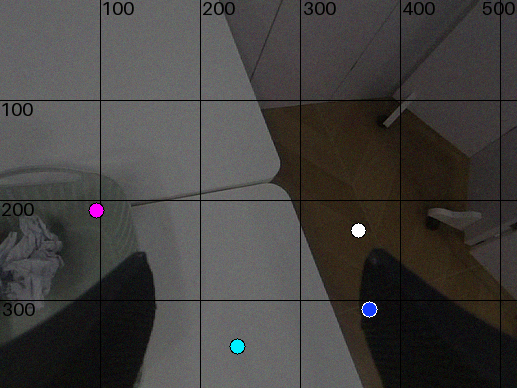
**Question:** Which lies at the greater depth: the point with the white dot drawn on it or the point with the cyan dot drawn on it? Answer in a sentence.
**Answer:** Between the point with the white dot drawn on it and the point with the cyan dot drawn on it, the greater distance from the camera belongs to the point with the white dot drawn on it.

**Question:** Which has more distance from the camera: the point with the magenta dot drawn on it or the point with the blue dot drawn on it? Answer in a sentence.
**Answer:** Of the point with the blue dot drawn on it and the point with the magenta dot drawn on it, the more remote from the camera is the point with the magenta dot drawn on it.

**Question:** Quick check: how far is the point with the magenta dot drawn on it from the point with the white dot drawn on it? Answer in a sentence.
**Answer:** The 3D distance between the point with the magenta dot drawn on it and the point with the white dot drawn on it comes to 3.5 ft.

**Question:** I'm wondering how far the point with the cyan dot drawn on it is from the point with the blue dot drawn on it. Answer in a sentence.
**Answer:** The distance from the point with the blue dot drawn on it to the point with the cyan dot drawn on it is 1.1 ft.

